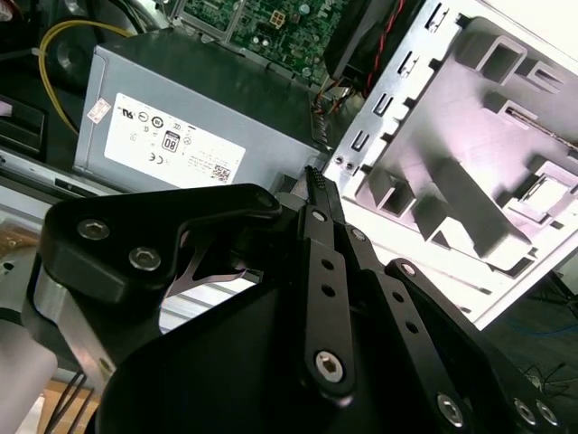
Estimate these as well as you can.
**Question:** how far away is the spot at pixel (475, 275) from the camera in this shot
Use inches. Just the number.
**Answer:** 18.3

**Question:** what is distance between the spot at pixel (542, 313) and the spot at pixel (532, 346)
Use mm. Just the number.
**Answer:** 255

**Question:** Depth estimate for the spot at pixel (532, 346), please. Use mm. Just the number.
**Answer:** 1801

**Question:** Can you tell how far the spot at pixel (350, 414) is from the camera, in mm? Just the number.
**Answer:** 65

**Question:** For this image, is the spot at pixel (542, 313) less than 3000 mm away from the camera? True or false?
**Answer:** true

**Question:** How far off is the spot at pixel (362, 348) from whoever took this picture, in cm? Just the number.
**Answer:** 8.3

